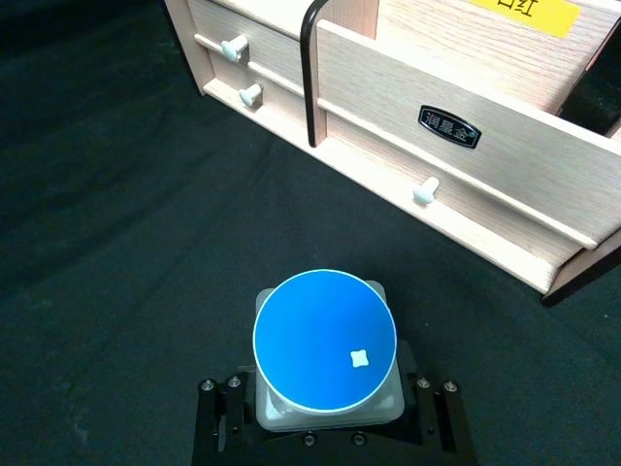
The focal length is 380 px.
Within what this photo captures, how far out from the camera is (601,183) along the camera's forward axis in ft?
0.48

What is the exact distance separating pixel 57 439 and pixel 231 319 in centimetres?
9.7

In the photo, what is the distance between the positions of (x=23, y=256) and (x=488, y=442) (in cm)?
27.6

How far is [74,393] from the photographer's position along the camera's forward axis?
0.19 meters

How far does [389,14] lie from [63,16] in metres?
0.33

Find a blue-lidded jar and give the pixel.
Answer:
(325, 340)

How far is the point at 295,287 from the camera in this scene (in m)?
0.14

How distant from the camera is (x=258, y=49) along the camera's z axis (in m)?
0.23

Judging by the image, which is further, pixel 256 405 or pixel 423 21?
pixel 423 21

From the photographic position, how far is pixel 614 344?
0.613 ft

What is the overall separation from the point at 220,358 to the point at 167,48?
0.901ft

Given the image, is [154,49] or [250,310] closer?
[250,310]

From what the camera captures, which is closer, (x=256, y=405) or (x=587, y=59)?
(x=256, y=405)

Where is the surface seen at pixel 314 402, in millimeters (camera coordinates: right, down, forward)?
(2, 51, 114)

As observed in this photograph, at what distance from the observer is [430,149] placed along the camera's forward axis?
19.4 centimetres

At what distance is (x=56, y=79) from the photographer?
319mm

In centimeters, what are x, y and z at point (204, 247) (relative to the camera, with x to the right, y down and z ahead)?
(-6.2, 0.8, 23.0)

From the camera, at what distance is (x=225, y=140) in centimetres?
27.1
